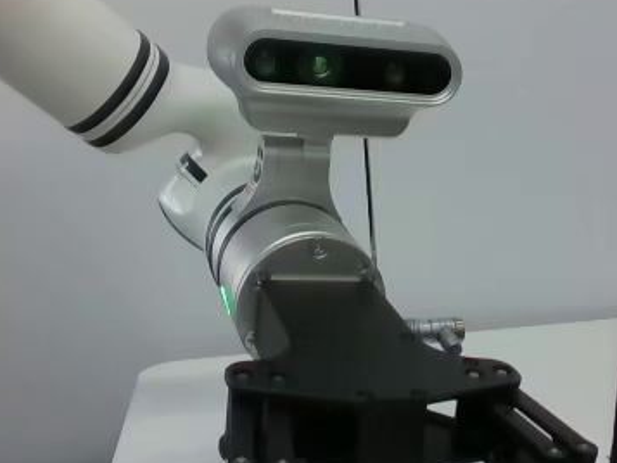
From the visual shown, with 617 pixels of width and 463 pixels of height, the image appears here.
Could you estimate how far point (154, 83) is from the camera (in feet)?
1.769

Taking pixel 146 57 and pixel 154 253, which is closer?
pixel 146 57

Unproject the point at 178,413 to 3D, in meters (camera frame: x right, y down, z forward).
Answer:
(-0.088, 0.124, 0.719)

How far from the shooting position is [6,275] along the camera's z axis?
83.9cm

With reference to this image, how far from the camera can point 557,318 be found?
884mm

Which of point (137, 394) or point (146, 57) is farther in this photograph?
point (137, 394)

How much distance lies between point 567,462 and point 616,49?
603mm

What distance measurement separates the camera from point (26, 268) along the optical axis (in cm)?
83.9

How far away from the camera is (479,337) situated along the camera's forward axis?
2.764ft

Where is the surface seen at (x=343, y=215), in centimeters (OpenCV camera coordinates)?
(2.8, -1.3, 85.4)

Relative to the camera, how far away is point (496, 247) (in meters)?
0.869

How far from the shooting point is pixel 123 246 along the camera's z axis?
842 millimetres

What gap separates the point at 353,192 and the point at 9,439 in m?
0.341

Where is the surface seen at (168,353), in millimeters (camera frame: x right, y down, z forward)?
(-114, 99, 861)

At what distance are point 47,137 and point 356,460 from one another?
56.8 centimetres

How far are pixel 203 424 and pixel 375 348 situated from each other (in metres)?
0.362

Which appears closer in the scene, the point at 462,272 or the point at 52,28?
the point at 52,28

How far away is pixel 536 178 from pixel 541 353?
15.4 centimetres

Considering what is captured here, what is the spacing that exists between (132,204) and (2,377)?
6.81 inches

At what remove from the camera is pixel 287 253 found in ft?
1.420

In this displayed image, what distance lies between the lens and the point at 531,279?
87.6cm
